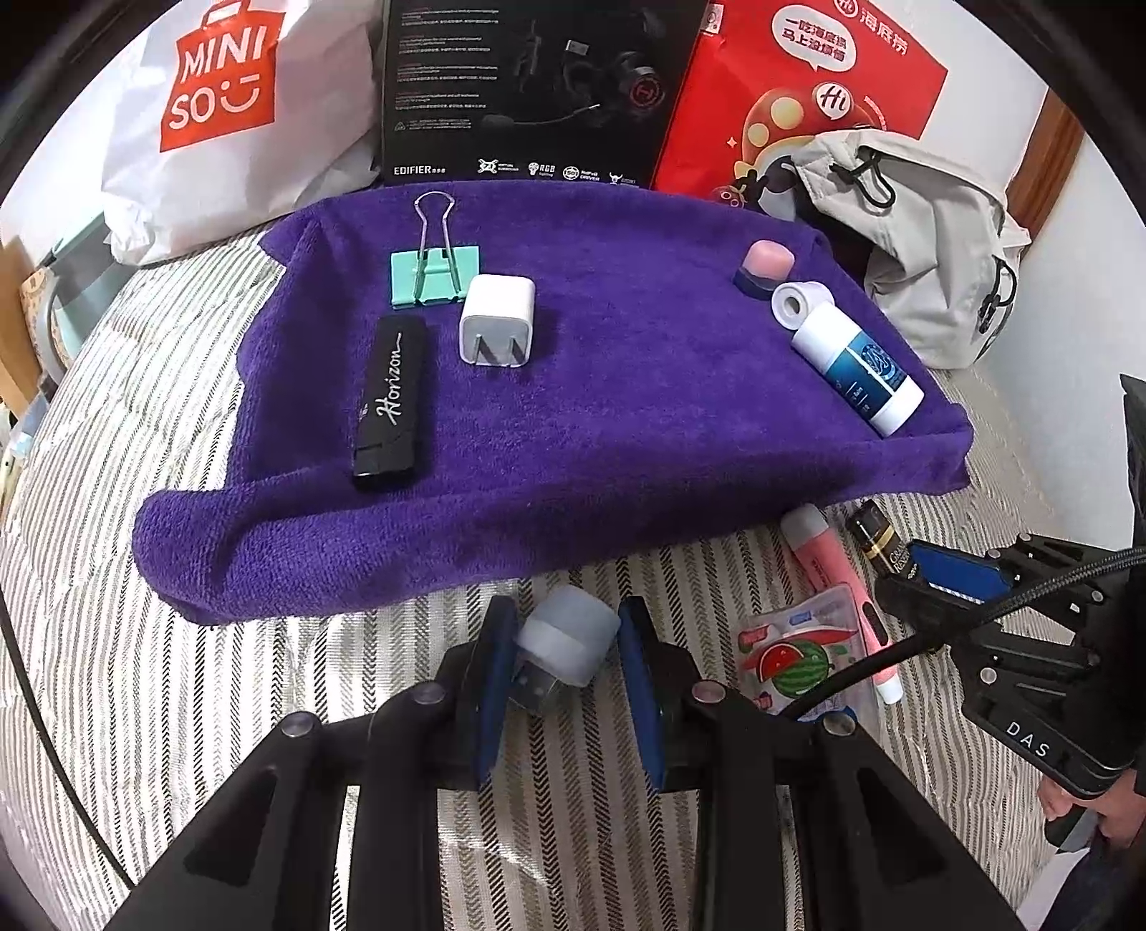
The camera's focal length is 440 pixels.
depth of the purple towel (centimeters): 17.4
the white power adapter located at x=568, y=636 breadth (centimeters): 2.2
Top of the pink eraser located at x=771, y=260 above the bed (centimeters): 3.9
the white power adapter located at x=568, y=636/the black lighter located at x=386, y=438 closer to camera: white power adapter
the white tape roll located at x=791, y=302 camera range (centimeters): 21.9
